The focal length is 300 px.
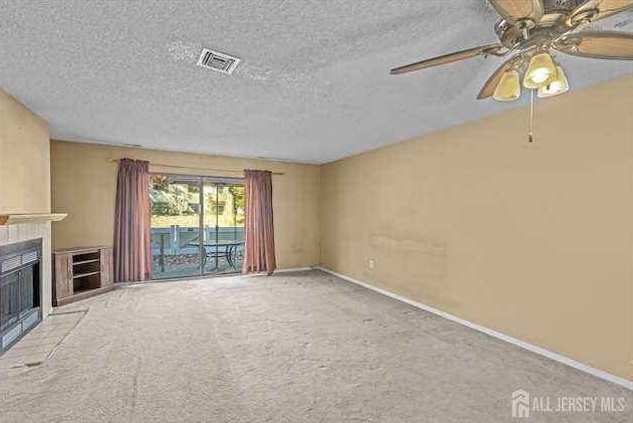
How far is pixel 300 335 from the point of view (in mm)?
3147

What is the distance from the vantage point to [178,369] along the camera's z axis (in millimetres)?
2443

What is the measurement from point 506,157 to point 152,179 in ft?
17.8

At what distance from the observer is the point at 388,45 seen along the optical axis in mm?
1873

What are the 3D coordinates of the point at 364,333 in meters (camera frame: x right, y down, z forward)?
(0.51, 1.30, 3.22)

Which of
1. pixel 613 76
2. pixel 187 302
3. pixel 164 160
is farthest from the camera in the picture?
pixel 164 160

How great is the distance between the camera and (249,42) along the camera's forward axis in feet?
6.04

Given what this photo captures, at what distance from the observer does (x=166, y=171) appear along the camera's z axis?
5349 mm

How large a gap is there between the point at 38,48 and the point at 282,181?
4.56m

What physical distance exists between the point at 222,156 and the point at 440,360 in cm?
486

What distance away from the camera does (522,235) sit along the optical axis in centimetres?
295

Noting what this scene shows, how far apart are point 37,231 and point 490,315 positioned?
5.09m

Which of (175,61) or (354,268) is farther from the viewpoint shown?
(354,268)

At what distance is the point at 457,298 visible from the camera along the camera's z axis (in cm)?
359

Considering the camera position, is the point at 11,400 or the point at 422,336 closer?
the point at 11,400

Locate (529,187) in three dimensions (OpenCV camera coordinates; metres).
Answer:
(2.04, -0.23, 2.89)

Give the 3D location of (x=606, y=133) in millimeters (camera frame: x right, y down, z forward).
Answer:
(2313, -624, 2409)

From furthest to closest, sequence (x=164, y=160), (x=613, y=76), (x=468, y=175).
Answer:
1. (x=164, y=160)
2. (x=468, y=175)
3. (x=613, y=76)

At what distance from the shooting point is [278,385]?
224 centimetres

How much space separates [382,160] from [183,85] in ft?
10.5

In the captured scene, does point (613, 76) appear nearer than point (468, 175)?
Yes

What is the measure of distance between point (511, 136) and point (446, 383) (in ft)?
7.90

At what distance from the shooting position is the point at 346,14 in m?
1.57
